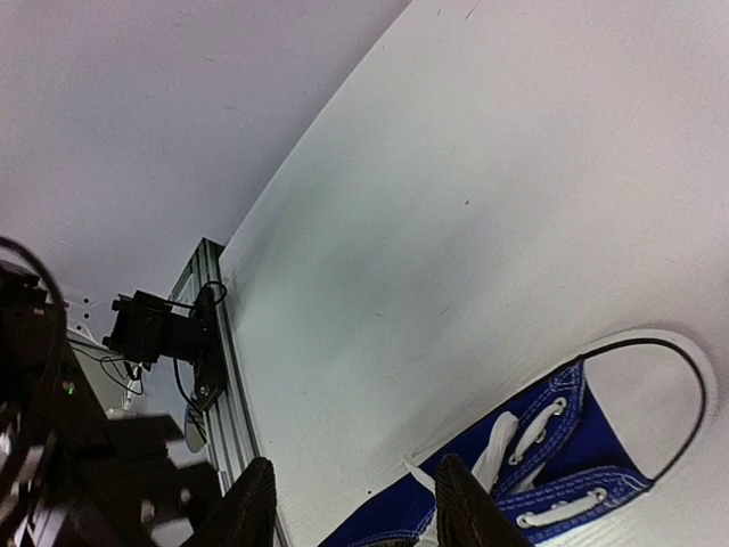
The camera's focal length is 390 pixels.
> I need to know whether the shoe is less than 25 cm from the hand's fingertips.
Yes
